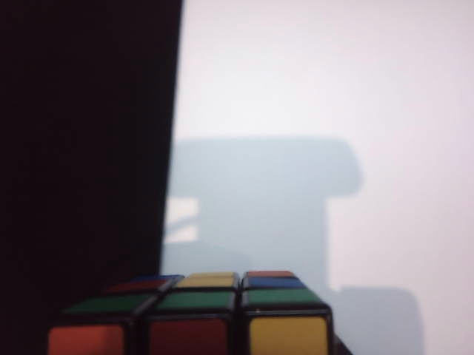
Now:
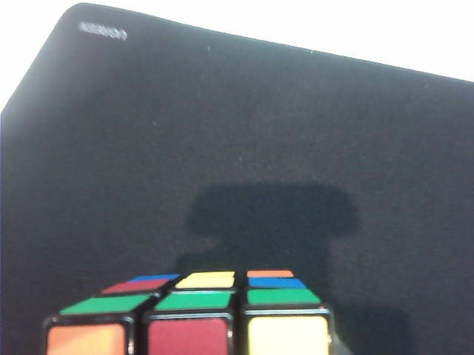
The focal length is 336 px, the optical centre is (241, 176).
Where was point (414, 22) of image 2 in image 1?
out of view
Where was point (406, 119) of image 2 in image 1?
out of view
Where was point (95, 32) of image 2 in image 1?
out of view
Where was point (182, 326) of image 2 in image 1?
moved
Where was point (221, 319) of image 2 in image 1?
moved
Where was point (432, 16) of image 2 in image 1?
out of view
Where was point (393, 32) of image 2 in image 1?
out of view
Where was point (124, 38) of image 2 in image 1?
out of view
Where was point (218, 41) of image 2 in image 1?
out of view
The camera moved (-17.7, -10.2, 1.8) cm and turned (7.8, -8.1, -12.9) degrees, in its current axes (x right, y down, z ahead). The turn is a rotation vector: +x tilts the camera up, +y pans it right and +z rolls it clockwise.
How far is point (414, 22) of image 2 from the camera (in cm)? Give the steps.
In image 1: out of view, so can't triangulate
Estimated depth ~ 21.0 cm
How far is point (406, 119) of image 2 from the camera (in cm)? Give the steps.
In image 1: out of view, so can't triangulate
Estimated depth ~ 18.7 cm
